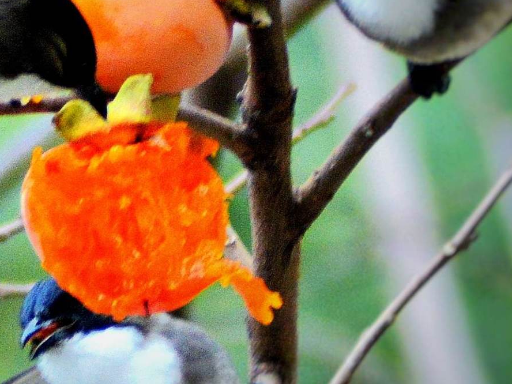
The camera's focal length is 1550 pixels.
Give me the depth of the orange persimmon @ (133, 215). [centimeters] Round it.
Its depth is about 37 cm.
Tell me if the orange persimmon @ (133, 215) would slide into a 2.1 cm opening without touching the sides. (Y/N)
N
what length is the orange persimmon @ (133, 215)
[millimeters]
Around 70 mm, longest side.
